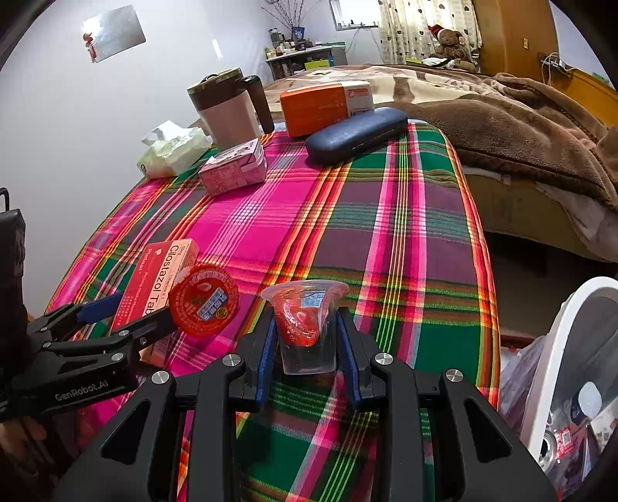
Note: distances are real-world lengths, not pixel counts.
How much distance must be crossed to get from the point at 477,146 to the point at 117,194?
1.57 metres

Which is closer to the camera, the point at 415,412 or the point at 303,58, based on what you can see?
the point at 415,412

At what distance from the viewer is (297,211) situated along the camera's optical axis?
203 millimetres

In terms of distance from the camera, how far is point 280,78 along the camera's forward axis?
6.466ft

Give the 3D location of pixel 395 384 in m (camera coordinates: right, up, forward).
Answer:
(0.029, -0.040, 0.063)

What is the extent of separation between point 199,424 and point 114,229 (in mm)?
384

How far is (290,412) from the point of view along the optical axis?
10.2 cm

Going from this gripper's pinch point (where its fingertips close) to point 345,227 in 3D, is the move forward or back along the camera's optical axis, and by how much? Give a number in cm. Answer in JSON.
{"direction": "forward", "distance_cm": 4.6}

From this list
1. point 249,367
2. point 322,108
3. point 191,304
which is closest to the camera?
point 249,367

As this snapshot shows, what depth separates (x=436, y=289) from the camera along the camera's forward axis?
0.12 meters

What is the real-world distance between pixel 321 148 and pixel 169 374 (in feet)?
0.79

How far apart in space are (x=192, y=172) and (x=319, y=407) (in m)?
0.37

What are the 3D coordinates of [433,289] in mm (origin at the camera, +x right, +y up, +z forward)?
(78, -20, 125)

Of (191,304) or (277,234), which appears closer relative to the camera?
(191,304)

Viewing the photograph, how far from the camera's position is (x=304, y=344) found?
95mm

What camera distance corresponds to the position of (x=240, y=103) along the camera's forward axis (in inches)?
11.05

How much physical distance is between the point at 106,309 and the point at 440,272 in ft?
0.87

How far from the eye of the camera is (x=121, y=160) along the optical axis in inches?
38.74

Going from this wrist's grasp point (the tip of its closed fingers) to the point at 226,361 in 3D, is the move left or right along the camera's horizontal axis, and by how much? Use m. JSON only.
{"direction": "left", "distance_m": 0.028}

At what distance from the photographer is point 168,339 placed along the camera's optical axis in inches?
5.75

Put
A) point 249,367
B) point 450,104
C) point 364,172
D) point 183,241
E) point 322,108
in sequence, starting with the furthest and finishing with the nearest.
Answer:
1. point 450,104
2. point 322,108
3. point 364,172
4. point 183,241
5. point 249,367

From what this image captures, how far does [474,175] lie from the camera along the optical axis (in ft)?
1.28

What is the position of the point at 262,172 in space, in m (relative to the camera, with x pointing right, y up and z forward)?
(-0.044, 0.091, 0.246)

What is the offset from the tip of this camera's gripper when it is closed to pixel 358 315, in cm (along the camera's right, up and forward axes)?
(3.0, 0.3, 0.0)

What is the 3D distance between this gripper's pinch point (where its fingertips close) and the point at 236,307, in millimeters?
48

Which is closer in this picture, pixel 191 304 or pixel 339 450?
pixel 339 450
